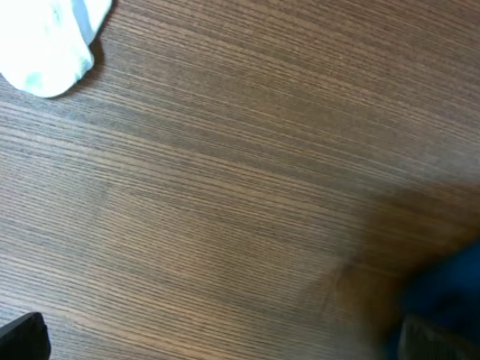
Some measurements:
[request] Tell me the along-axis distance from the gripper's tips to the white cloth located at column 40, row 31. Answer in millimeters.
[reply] roughly 147 mm
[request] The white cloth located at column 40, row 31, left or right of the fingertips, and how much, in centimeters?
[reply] 10.1 cm left
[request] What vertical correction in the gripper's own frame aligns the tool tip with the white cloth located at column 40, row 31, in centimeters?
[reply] 6.9 cm up
